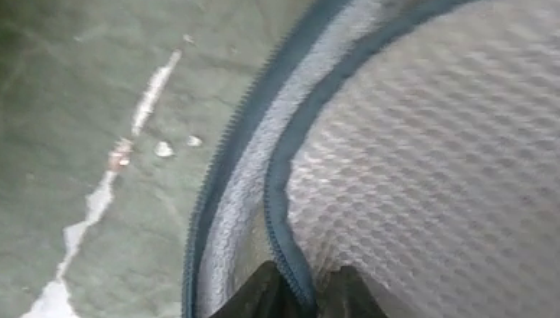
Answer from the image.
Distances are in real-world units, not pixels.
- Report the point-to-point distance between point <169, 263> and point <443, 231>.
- About 7.6 centimeters.
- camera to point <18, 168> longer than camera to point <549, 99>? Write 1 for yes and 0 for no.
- 1
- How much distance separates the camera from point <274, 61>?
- About 14.6 centimeters.
